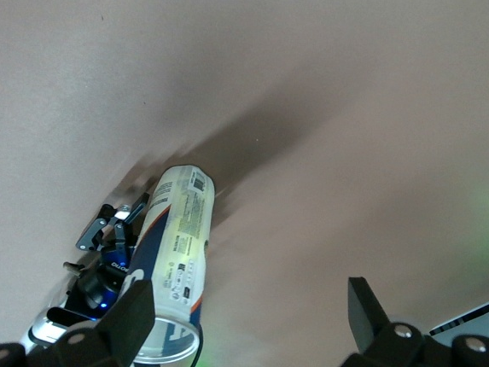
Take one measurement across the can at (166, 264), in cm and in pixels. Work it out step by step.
True span ≈ 7.0 cm
Edge pixels: (131, 261), (204, 268)
Span in the image = sqrt((204 - 131)^2 + (268 - 261)^2) = 73 px
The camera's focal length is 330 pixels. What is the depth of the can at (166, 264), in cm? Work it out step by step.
Distance from the camera = focal length * true span / span in the image = 330 * 7.0 / 73 = 31.6 cm
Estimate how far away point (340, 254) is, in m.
0.55
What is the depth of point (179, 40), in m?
0.33
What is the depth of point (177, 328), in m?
0.27
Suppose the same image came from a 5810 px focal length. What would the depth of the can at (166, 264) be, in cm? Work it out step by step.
Distance from the camera = focal length * true span / span in the image = 5810 * 7.0 / 73 = 557.1 cm
